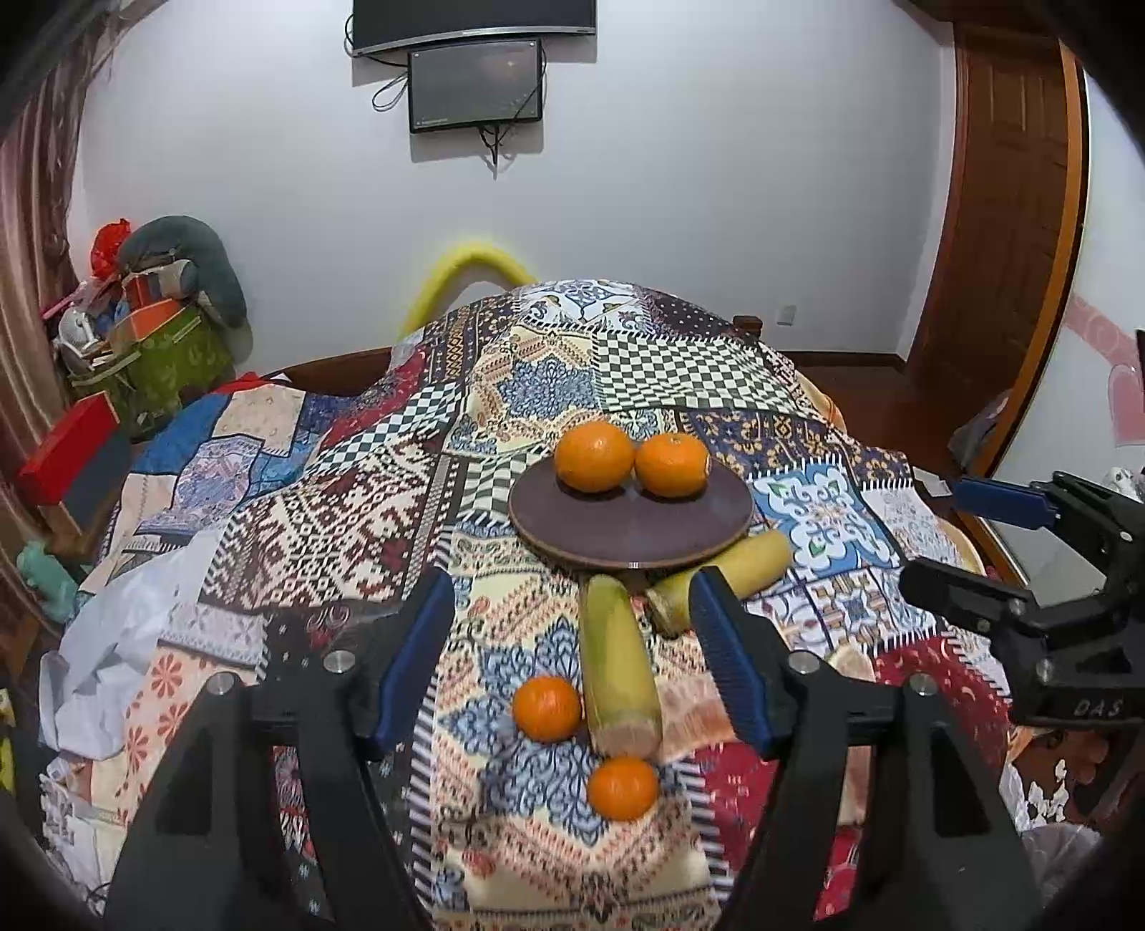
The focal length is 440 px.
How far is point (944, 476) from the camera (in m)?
1.26
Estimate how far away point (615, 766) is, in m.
0.17
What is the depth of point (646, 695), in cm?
18.5
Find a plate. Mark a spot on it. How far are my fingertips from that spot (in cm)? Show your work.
Where the fingertips would meet: pixel (573, 576), depth ~ 13.1 cm
Plate: pixel (622, 528), depth ~ 32.9 cm
Forward = object depth - fingertip depth = 32.9 - 13.1 = 19.8 cm
Right of the fingertips ~ 3.7 cm
Down from the fingertips ~ 1.6 cm
Total distance = sqrt(forward**2 + right**2 + down**2) = sqrt(19.8**2 + 3.7**2 + 1.6**2) = 20.2 cm
